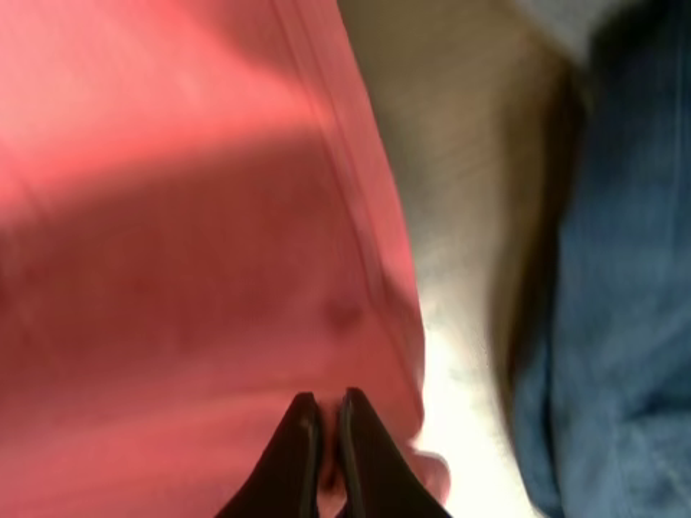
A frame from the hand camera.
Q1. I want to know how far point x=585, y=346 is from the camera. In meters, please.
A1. 0.153 m, roughly.

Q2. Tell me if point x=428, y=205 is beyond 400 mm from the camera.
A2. no

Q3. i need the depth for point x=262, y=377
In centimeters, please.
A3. Around 16.9 cm.

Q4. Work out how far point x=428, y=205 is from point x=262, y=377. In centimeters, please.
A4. Close to 8.8 cm.

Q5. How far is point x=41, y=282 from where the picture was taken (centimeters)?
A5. Around 16.1 cm.

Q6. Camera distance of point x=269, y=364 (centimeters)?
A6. Point x=269, y=364 sits about 16.7 cm away.

